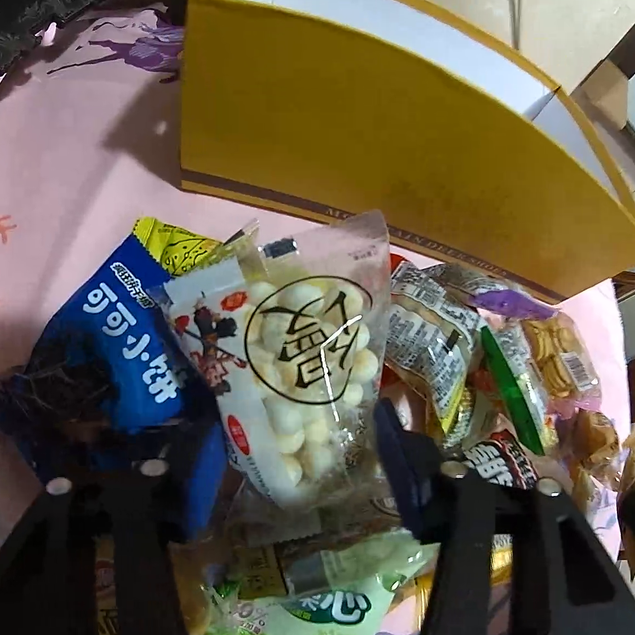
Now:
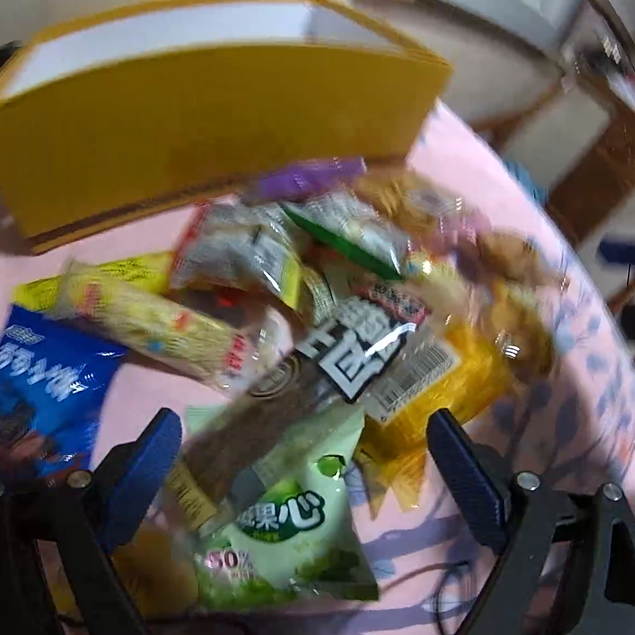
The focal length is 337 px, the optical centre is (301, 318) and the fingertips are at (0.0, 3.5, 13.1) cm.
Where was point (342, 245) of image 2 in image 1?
[511, 390]
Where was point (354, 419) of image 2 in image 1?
[427, 551]
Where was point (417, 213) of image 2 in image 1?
[564, 375]
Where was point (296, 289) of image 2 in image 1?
[453, 413]
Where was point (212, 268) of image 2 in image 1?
[394, 350]
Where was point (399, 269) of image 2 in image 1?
[543, 442]
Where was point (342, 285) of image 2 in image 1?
[480, 418]
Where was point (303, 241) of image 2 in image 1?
[475, 360]
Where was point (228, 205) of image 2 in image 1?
[429, 283]
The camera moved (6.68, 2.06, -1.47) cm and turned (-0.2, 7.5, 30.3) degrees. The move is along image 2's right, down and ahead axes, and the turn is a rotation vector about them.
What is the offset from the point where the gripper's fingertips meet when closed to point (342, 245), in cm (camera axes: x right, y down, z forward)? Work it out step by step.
Same point in image 1: (511, 390)
Lens distortion: too large to triangulate
Depth: about 16.6 cm
Right of the camera = (x - centre x) * depth / focal length = (342 - 301) * 16.6 / 337 = 2.0 cm
Down from the camera = (y - centre y) * depth / focal length = (245 - 318) * 16.6 / 337 = -3.6 cm
Offset = (right, down, depth) - fingertips = (2.0, -3.6, 16.6) - (0.0, 3.5, 13.1) = (2.0, -7.1, 3.5) cm
Between the fingers? no
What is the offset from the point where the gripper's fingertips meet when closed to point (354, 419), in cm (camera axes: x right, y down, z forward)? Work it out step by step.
Same point in image 1: (427, 551)
Lens distortion: too large to triangulate
Depth: about 14.6 cm
Right of the camera: about 2.4 cm
Down from the camera: about 4.5 cm
Offset = (right, down, depth) - fingertips = (2.4, 4.5, 14.6) - (0.0, 3.5, 13.1) = (2.4, 1.0, 1.5) cm
Between the fingers? maybe
